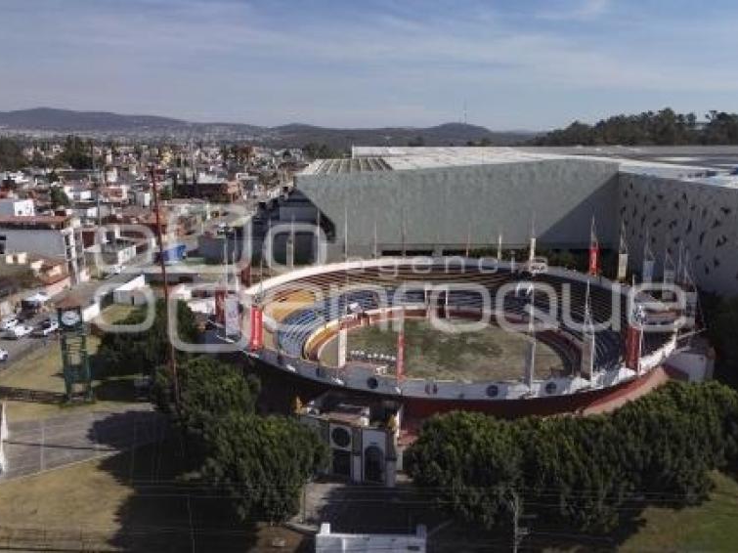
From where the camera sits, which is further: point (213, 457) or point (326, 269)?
point (326, 269)

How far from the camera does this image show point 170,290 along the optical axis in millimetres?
57136

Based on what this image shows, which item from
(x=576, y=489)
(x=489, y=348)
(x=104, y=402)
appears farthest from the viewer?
(x=489, y=348)

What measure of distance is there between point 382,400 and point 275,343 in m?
11.4

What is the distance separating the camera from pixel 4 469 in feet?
98.7

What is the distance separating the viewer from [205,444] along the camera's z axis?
27285mm

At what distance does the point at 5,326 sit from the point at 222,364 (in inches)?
1020

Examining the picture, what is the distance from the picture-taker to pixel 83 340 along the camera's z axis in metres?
36.6

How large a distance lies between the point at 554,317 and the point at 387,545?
30.1 m

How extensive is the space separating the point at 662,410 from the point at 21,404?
3218 centimetres

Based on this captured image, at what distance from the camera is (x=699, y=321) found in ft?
146

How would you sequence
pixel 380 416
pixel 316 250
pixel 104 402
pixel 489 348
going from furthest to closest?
1. pixel 316 250
2. pixel 489 348
3. pixel 104 402
4. pixel 380 416

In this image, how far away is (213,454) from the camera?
25.8 metres

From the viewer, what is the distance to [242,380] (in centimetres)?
3113

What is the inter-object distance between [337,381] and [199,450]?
710cm

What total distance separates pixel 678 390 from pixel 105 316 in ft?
136

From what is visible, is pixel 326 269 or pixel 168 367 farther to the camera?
pixel 326 269

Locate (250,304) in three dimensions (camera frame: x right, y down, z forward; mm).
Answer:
(-6942, 1637, 39630)

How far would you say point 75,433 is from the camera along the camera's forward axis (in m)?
33.6

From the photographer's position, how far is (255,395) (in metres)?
32.0

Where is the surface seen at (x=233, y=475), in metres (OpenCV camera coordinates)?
(-4.88, 7.15, 24.27)

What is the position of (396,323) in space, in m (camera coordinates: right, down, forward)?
(2.07, 3.59, 51.03)

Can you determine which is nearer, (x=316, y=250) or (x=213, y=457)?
(x=213, y=457)
